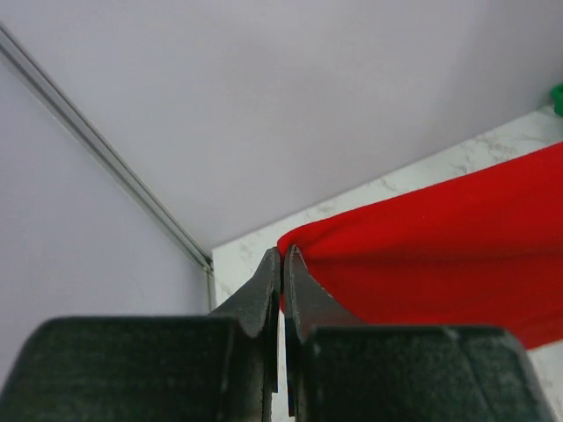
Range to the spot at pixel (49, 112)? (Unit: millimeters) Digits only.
578
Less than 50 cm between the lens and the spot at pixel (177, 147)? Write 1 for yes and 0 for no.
0
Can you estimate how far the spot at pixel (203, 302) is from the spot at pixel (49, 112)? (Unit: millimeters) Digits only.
507
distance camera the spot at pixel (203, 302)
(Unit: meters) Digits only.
0.833
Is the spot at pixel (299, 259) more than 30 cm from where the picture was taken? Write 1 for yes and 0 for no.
0
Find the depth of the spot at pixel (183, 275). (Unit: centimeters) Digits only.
81.1
